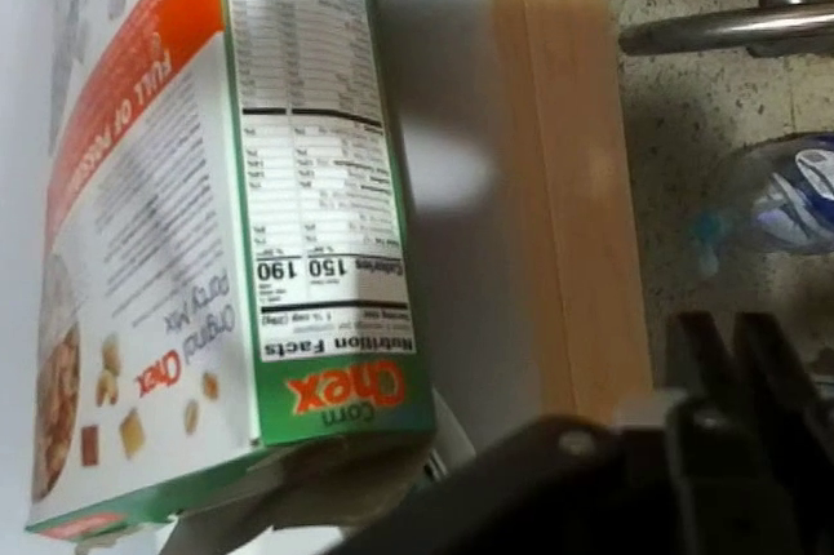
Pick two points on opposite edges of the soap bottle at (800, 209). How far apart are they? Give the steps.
True size ≈ 11.3 cm
Edge pixels: (787, 137), (809, 254)
Apparent size = √((809 - 787)² + (254 - 137)²) = 119 px
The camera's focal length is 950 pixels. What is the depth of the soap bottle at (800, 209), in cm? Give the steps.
Distance = focal length · true size / apparent size = 950 · 11.3 / 119 = 90.2 cm
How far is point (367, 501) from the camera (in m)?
0.293
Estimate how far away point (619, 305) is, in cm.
40.5
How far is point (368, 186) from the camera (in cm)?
30.4
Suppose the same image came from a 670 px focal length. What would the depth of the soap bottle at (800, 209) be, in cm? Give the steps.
Distance = focal length · true size / apparent size = 670 · 11.3 / 119 = 63.6 cm
